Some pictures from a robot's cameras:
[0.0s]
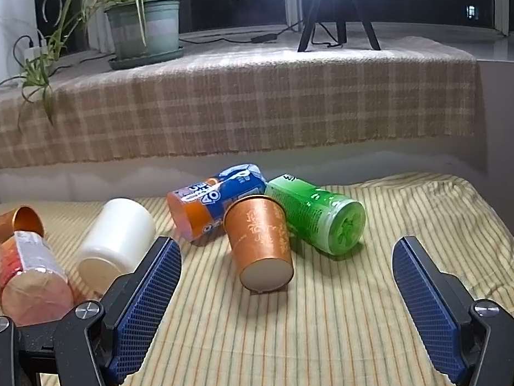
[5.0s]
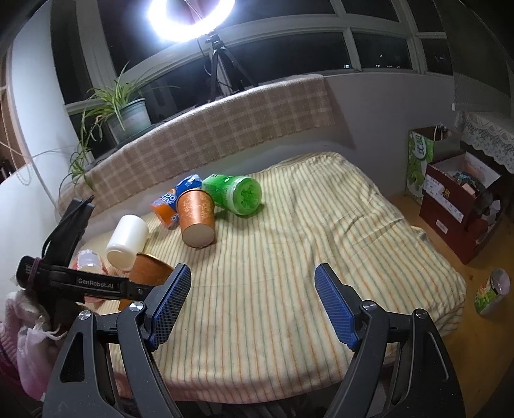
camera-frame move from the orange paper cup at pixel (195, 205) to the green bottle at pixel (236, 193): 6.6 cm to the right, 1.8 cm up and 0.4 cm forward
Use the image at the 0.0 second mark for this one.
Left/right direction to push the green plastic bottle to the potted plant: left.
